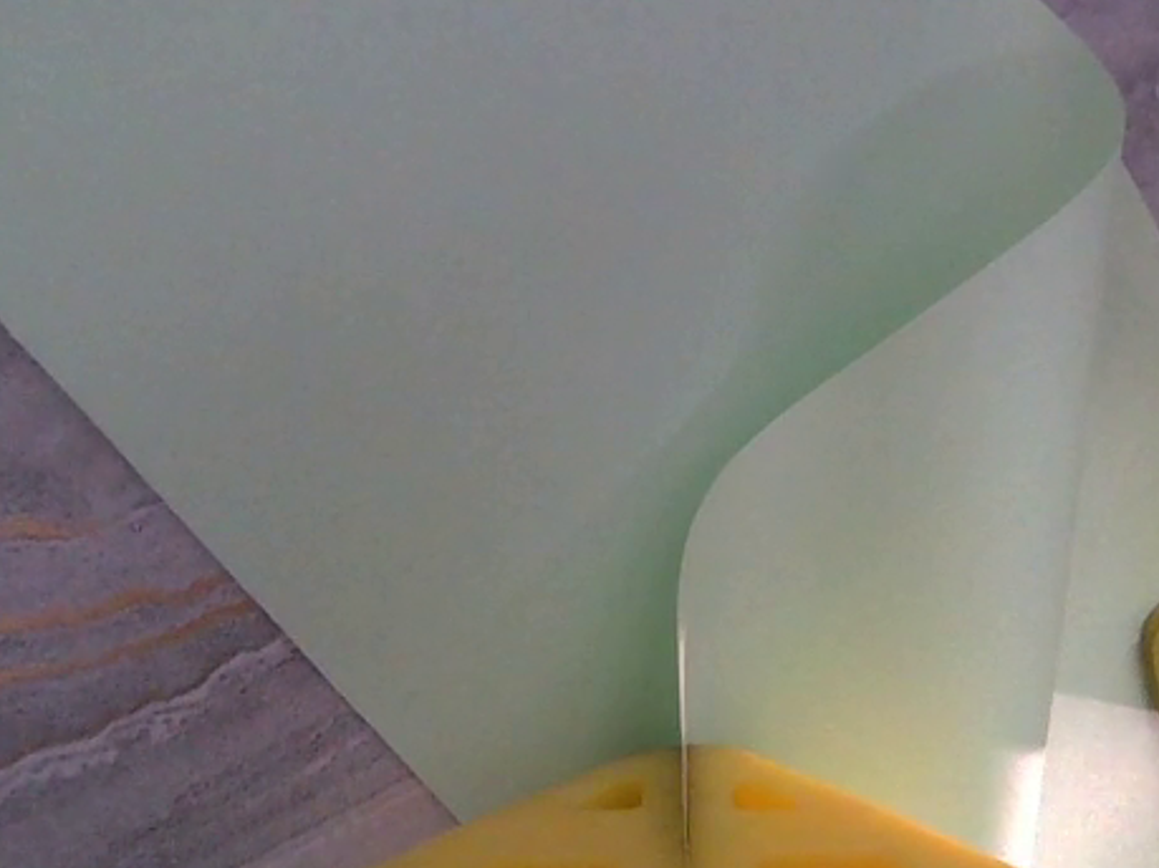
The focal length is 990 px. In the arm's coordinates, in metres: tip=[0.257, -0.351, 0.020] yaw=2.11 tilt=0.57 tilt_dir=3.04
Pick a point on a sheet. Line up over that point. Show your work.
Sheet: at (506, 256)
Where the gripper would land: (666, 792)
Error right in the image ≈ -0.016 m
Error up in the image ≈ 0.051 m
Image right, in the arm's axes = (cos(yaw), sin(yaw)) = (cos(2.11), sin(2.11)) = (-0.513, 0.858)
Image up, in the arm's axes = (-sin(yaw), cos(yaw)) = (-0.858, -0.513)
Move = error right × image right + error up × image up = -0.016 × (-0.513, 0.858) + 0.051 × (-0.858, -0.513) = (-0.036, -0.040) m
Target = tip + move = (0.257, -0.351) + (-0.036, -0.040) = (0.221, -0.391) m
Length of the move = √((-0.036)² + (-0.040)²) = 0.054 m
Lined up already (within 0.02 m)? 0.054 ≥ 0.02, so no
